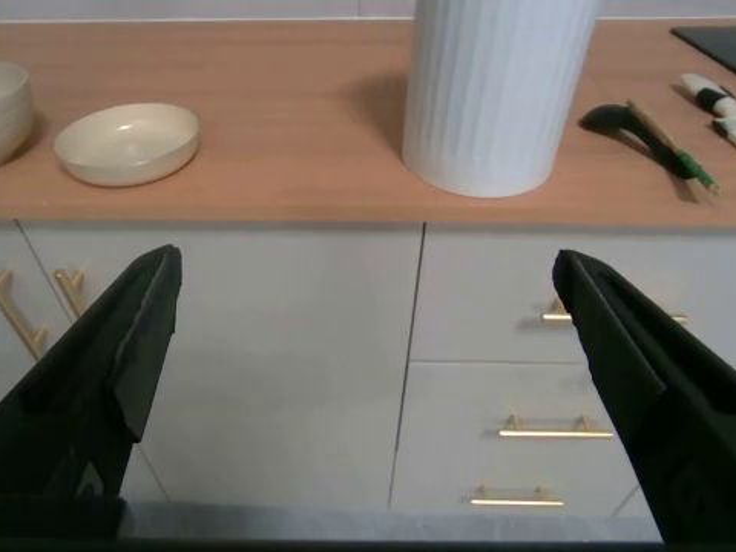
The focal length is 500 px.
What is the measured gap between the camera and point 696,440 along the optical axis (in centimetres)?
8.1

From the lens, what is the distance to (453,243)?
0.461 meters

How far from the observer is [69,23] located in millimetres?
785

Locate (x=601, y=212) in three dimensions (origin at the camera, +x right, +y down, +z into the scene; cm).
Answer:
(19.5, -5.3, 43.2)

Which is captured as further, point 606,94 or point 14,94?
point 606,94

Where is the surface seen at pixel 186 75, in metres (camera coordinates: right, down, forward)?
(-0.231, -0.254, 0.619)

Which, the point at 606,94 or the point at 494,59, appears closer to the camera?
the point at 494,59

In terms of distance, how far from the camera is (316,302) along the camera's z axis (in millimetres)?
515

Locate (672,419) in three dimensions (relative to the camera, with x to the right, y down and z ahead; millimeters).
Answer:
(51, 24, 88)

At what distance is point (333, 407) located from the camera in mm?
656

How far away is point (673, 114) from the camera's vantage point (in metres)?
0.569

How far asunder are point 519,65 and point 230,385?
1.565 feet

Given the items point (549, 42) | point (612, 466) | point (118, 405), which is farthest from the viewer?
point (612, 466)

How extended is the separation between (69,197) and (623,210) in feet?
1.532

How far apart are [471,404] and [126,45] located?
27.48 inches

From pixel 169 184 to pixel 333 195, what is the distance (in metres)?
0.142

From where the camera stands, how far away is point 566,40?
354mm

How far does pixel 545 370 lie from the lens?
0.604 m

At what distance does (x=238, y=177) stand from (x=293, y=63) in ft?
0.966

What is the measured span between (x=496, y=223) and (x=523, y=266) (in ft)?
0.253

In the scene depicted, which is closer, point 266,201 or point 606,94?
point 266,201

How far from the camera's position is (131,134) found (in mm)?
485

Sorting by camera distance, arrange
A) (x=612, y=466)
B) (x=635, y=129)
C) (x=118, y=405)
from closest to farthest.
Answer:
(x=118, y=405) → (x=635, y=129) → (x=612, y=466)
